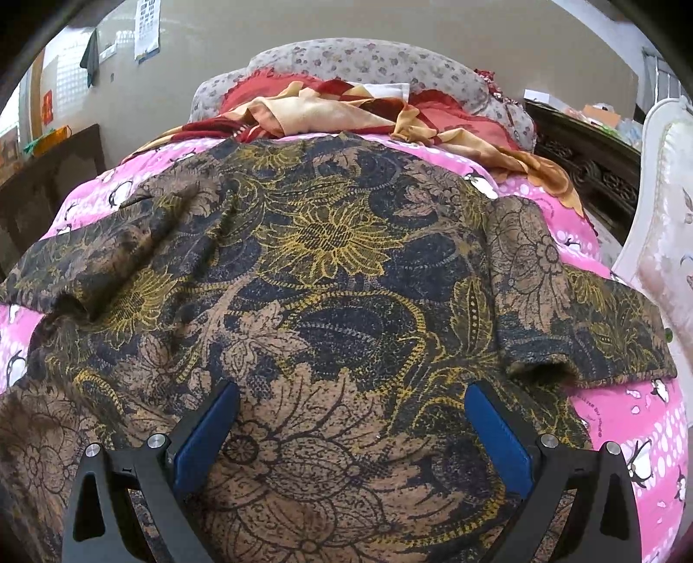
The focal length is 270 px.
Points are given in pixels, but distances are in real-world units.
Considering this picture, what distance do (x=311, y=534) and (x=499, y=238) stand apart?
0.23 m

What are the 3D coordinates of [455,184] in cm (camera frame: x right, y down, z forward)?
(10.7, -12.3, 23.2)

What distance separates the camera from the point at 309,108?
0.29m

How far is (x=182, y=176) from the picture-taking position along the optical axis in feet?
0.74

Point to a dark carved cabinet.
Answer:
(581, 156)

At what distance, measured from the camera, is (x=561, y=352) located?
112mm

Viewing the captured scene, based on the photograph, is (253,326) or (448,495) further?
(253,326)

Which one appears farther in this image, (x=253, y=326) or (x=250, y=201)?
(x=250, y=201)

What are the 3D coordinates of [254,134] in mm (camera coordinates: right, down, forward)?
(-124, -228, 284)

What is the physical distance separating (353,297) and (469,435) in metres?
0.10

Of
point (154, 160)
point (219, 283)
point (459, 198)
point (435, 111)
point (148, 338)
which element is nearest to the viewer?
point (148, 338)

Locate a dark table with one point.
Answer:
(52, 173)

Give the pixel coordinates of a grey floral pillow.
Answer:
[364, 61]

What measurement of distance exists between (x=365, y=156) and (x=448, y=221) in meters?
0.10

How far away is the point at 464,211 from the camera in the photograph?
0.22 meters

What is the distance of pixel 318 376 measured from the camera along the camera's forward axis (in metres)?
0.12

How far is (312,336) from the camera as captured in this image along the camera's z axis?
13.6 cm

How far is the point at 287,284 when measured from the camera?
15.8cm

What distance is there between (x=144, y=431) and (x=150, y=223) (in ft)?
0.62

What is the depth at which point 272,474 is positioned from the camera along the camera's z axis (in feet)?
0.31

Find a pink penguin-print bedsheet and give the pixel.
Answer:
(624, 416)
